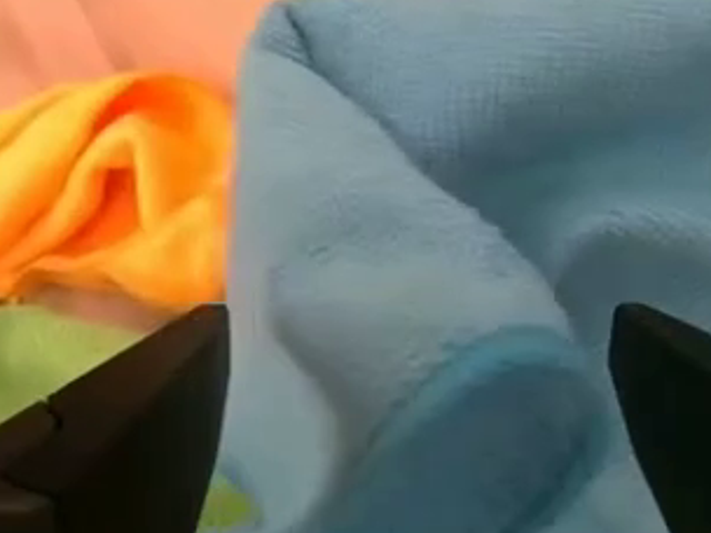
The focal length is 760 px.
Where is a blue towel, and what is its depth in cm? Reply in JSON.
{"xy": [583, 125], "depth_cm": 13.2}
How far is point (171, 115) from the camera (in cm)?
29.1
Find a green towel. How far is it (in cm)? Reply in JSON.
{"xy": [5, 358], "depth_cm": 28.0}
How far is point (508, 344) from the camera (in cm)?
9.9
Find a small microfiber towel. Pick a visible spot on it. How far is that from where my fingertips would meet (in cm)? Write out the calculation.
Where the fingertips would meet: at (434, 333), depth ~ 10.9 cm
Small microfiber towel: at (57, 190), depth ~ 32.8 cm
Ahead = object depth - fingertip depth = 32.8 - 10.9 = 21.9 cm
Right of the fingertips ~ -14.2 cm
Down from the fingertips ~ -2.5 cm
Distance = sqrt(ahead**2 + right**2 + down**2) = sqrt(21.9**2 + (-14.2)**2 + (-2.5)**2) = 26.2 cm
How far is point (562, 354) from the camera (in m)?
0.10
